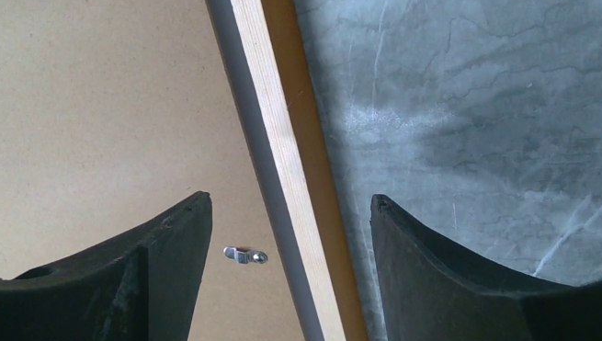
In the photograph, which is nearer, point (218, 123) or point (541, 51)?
point (541, 51)

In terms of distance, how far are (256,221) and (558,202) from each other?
137 mm

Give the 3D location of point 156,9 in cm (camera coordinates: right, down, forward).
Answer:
(-6.4, -7.1, 17.2)

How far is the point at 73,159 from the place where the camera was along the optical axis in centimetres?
23.1

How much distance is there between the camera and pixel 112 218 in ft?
0.805

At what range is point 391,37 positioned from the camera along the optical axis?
0.145 metres

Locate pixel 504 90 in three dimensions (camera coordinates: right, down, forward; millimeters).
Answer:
(68, -27, 132)

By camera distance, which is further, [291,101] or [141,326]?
[291,101]

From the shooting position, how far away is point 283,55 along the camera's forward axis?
15.8 cm

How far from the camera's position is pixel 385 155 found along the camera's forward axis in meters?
0.170

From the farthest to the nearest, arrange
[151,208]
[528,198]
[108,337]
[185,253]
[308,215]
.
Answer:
1. [151,208]
2. [308,215]
3. [528,198]
4. [185,253]
5. [108,337]

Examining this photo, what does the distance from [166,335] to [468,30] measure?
0.129 metres

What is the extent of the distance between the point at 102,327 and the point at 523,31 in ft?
0.445

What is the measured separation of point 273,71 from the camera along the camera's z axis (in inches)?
6.22

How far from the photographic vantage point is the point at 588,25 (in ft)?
0.364

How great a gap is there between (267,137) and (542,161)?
4.16 inches

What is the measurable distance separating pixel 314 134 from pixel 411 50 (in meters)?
0.057

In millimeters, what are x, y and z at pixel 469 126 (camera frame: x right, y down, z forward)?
(61, -16, 144)

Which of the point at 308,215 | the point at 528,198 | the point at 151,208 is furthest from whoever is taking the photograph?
the point at 151,208

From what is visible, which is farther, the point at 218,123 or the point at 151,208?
the point at 151,208

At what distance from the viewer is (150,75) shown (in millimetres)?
187

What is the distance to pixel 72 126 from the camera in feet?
0.721

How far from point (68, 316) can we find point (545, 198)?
14.7 centimetres
